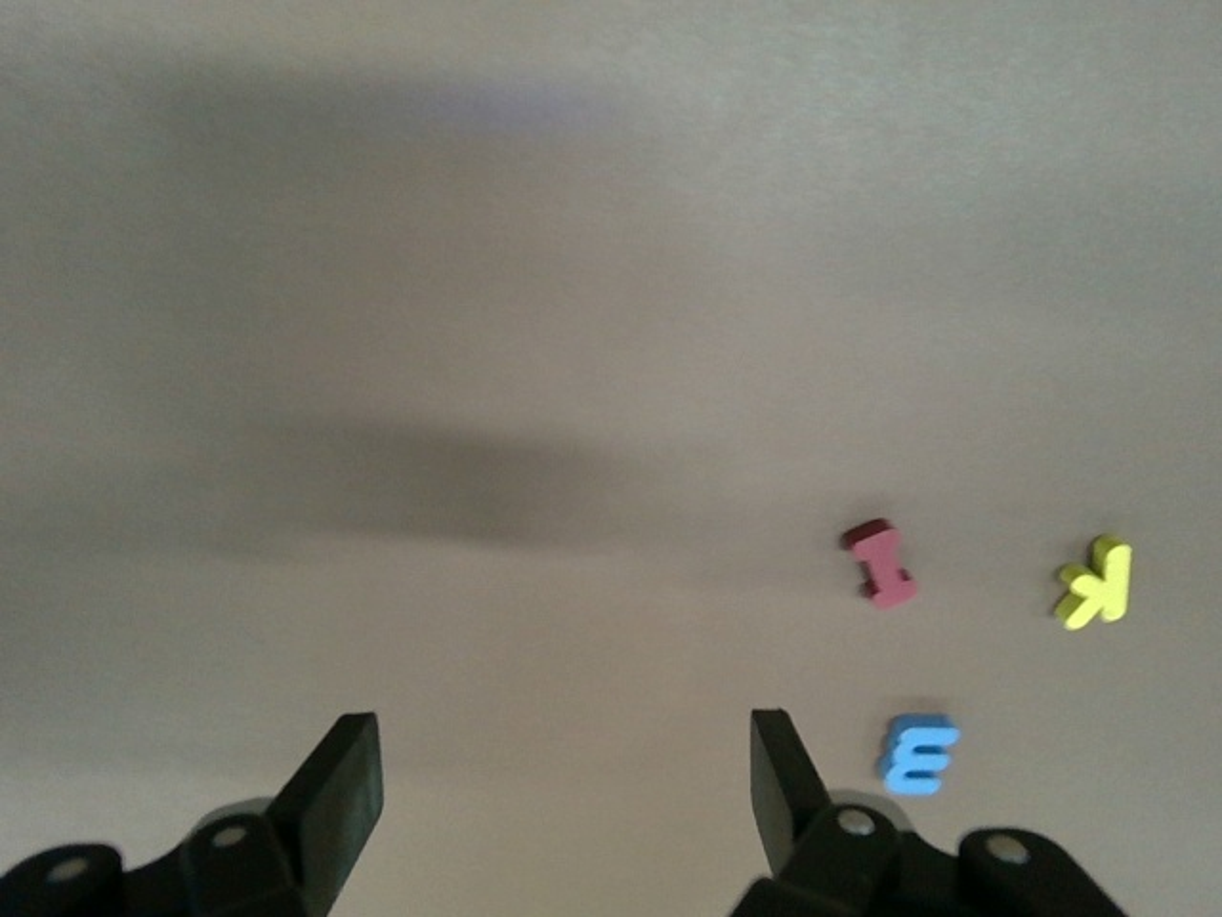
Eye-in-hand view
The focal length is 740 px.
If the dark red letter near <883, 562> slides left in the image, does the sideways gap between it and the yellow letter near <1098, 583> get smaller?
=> no
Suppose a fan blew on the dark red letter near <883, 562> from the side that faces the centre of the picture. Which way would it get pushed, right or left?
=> right
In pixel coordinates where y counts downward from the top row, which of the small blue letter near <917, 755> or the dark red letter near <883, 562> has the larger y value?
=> the small blue letter
